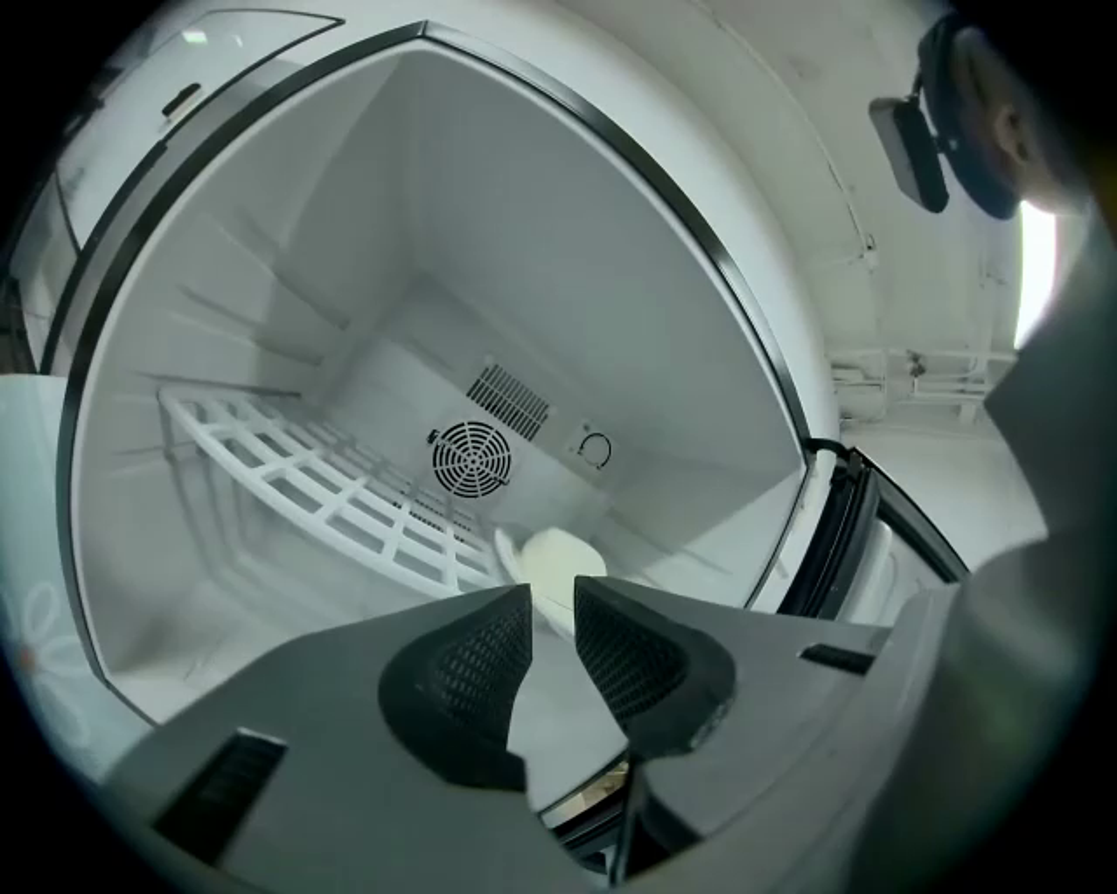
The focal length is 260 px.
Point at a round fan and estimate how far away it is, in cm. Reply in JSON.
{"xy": [466, 460], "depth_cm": 25.7}
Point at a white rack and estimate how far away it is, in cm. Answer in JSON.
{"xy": [315, 482], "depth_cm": 10.7}
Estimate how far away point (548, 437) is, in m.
0.293
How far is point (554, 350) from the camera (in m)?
0.241
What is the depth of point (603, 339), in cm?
18.4
